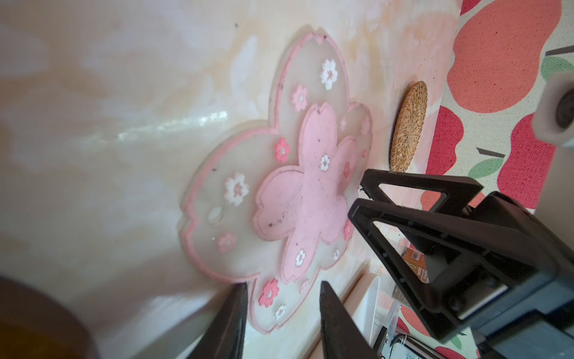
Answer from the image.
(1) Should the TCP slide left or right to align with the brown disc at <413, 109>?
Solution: Right.
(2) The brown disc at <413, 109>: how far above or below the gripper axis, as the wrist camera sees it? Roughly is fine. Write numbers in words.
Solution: Up by five centimetres.
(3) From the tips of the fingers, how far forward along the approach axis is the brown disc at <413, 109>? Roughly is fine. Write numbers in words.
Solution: Seventeen centimetres.
